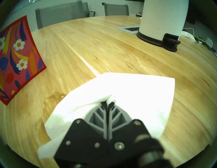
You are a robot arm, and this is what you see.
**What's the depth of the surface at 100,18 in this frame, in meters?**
About 0.637 m.

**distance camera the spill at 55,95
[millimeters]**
About 126 mm.

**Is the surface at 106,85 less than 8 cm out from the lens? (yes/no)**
No.

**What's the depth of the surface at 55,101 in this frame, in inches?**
About 4.7 in.

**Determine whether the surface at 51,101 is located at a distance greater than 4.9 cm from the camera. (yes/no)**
Yes.

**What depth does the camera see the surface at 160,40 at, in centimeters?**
About 26.3 cm.

